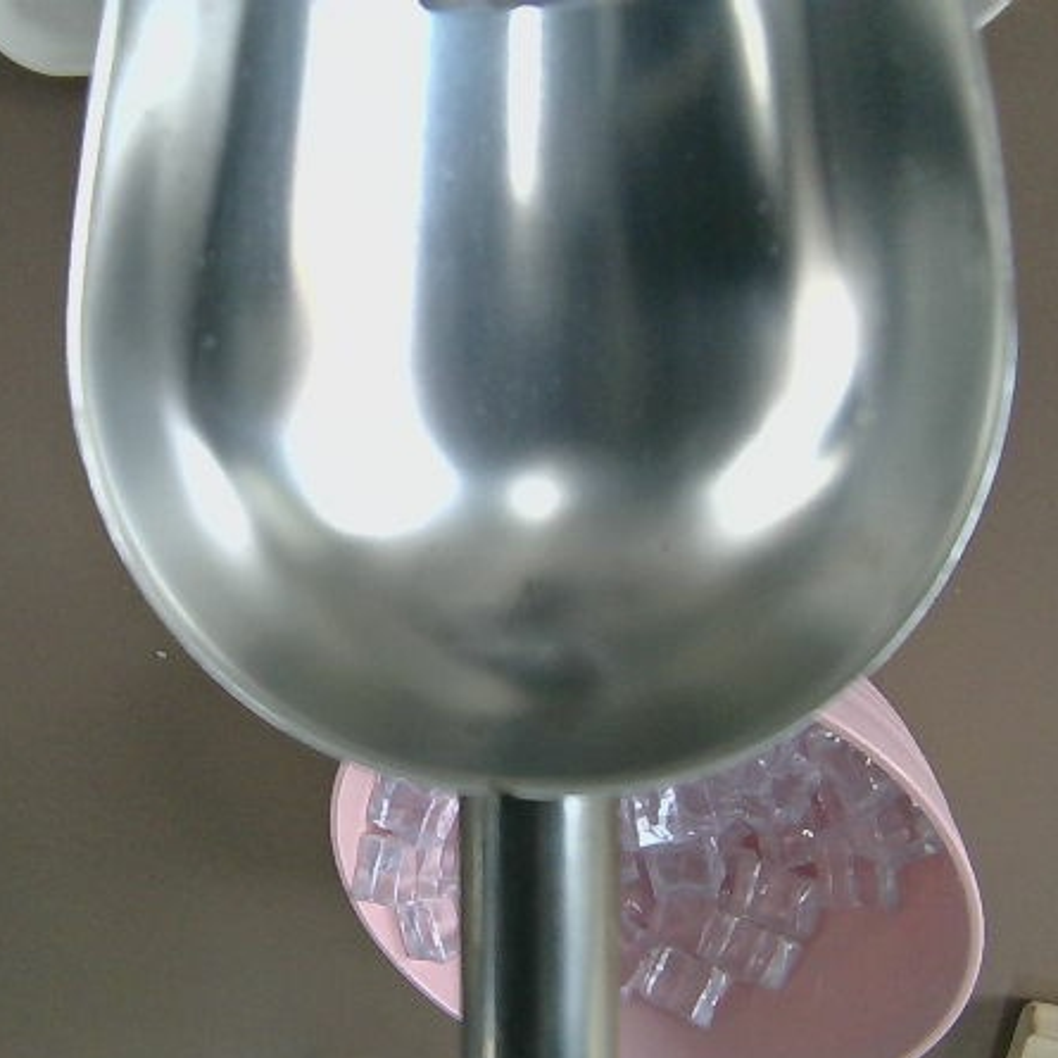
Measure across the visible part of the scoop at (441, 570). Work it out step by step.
True size ≈ 10.1 cm
Edges: (131, 570), (947, 570)
Size in the image = 947 − 131 = 816 px
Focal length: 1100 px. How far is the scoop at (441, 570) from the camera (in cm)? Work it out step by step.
Distance from the camera = focal length × true size / size in the image = 1100 × 10.1 / 816 = 13.6 cm
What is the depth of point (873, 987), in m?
0.359
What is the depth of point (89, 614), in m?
0.484
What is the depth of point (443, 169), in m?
0.150
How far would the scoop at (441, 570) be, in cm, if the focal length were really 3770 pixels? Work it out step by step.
Distance from the camera = focal length × true size / size in the image = 3770 × 10.1 / 816 = 46.7 cm
